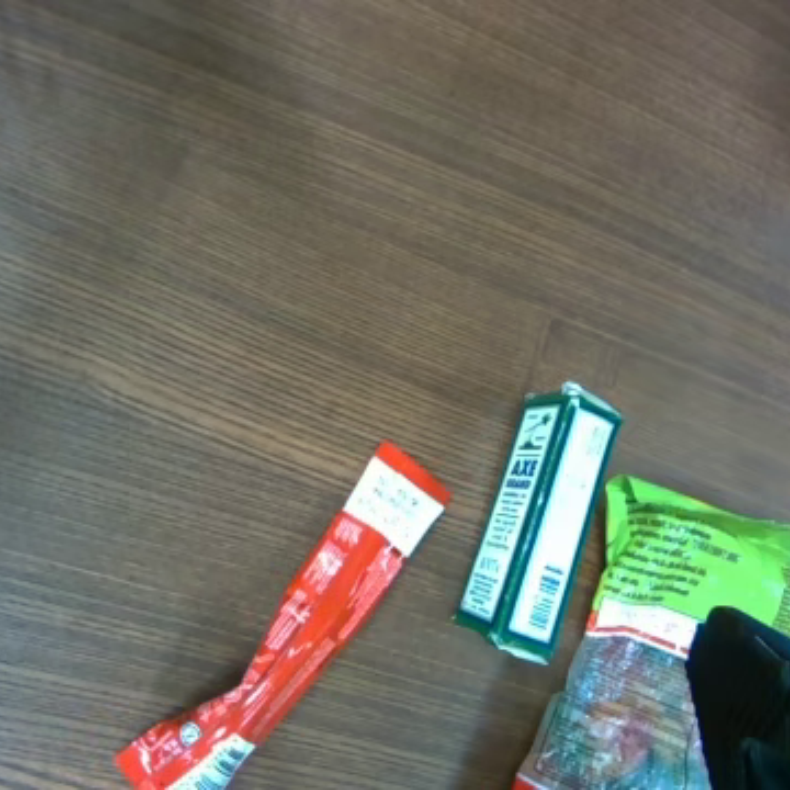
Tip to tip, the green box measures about 9.7 cm.
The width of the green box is 3.5 cm.
